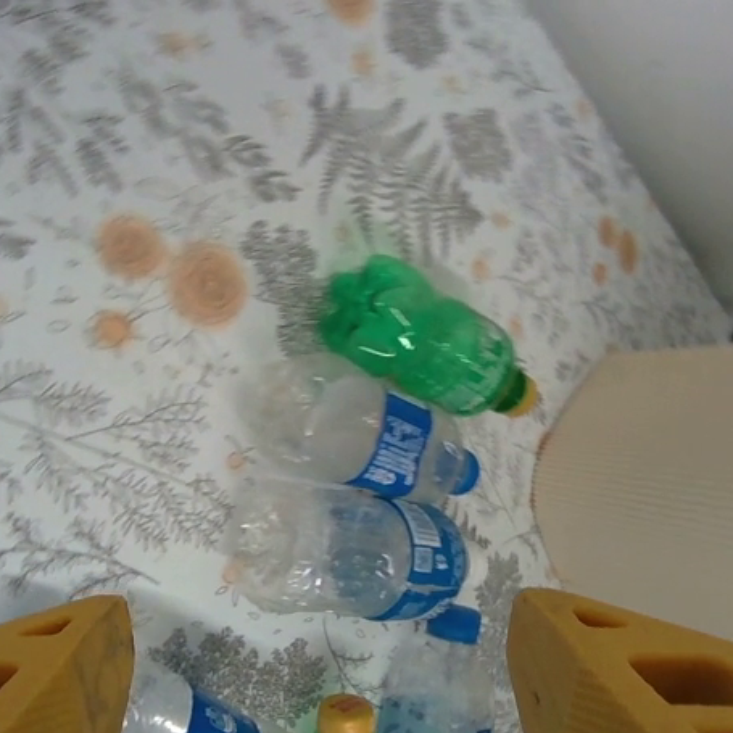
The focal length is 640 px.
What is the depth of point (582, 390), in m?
0.517
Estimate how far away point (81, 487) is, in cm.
27.4
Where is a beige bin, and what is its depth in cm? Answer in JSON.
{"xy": [680, 495], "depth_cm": 40.0}
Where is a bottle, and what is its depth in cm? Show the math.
Position in the image: (437, 696)
Endpoints: (384, 689), (492, 689)
Size in the image = 492 - 384 = 108 px
Physical size ≈ 6.5 cm
Depth = focal length · physical size / size in the image = 640 · 6.5 / 108 = 38.5 cm
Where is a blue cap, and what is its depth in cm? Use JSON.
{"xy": [459, 624], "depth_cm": 38.3}
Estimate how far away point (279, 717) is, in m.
0.345
